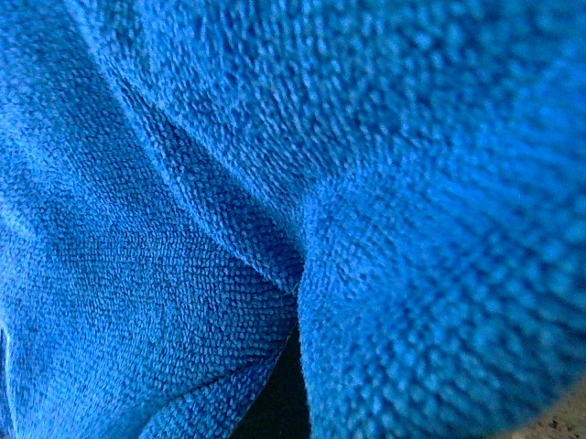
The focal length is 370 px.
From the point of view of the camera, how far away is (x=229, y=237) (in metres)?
0.067

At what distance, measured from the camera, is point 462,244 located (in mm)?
56

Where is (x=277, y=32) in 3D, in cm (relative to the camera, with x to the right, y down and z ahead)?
(-0.3, -3.2, 6.1)

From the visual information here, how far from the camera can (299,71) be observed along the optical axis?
6.2 centimetres

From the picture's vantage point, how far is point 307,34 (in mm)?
60

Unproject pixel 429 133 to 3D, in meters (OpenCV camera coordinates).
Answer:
(0.023, -0.015, 0.061)

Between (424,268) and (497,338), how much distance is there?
1.4 cm

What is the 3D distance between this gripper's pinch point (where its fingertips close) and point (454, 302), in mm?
52

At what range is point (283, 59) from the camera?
2.44 inches

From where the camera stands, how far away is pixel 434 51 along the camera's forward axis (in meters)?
0.054

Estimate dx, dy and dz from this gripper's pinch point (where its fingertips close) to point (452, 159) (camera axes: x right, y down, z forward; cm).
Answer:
(1.8, -3.3, -4.1)

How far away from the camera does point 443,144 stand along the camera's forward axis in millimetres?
60

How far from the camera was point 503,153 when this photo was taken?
2.16 inches

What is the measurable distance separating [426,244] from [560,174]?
21 mm

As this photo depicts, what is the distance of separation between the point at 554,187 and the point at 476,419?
3.4 centimetres

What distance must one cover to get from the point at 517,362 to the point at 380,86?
0.045 meters

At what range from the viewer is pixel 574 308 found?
0.150 ft

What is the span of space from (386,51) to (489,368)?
4.8cm

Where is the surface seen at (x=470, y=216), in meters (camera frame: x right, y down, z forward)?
(0.027, -0.001, 0.056)
